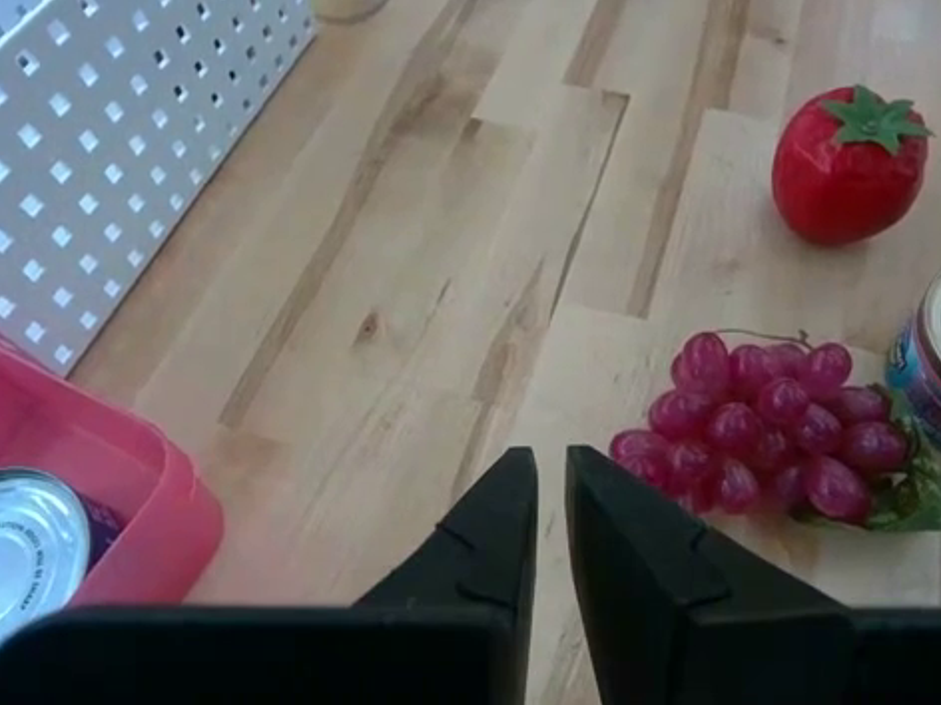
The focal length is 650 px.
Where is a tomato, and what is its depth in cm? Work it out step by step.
Position in the image: (852, 152)
Edges: (824, 244), (872, 92)
Size in the image = √((872 − 824)² + (244 − 92)²) = 159 px
Real size ≈ 6.9 cm
Distance from the camera = focal length × real size ÷ size in the image = 650 × 6.9 ÷ 159 = 28.2 cm
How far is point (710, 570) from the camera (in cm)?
6.5
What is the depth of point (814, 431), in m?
0.233
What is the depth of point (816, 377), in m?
0.241
